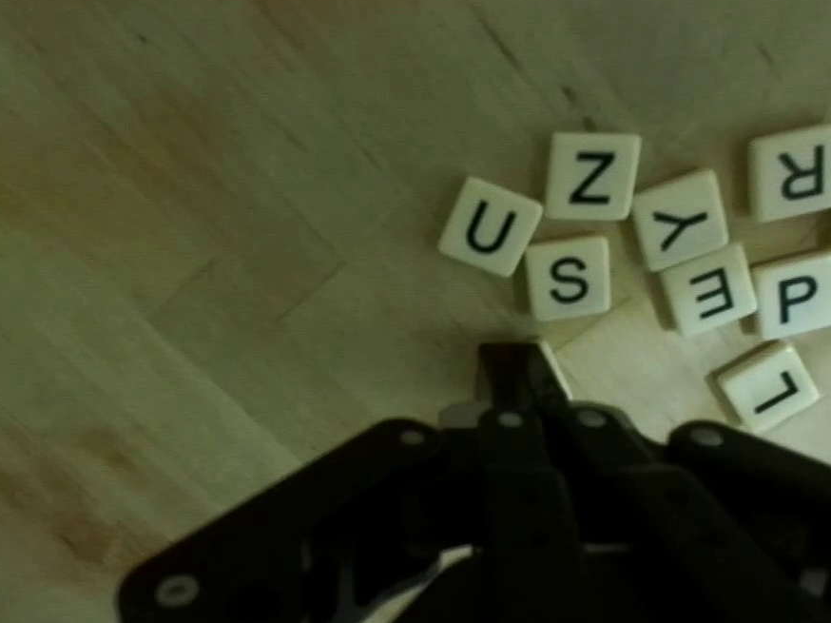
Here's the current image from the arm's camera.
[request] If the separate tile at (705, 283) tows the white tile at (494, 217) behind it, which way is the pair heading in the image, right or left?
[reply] right
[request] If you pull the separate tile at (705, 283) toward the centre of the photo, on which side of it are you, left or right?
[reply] left
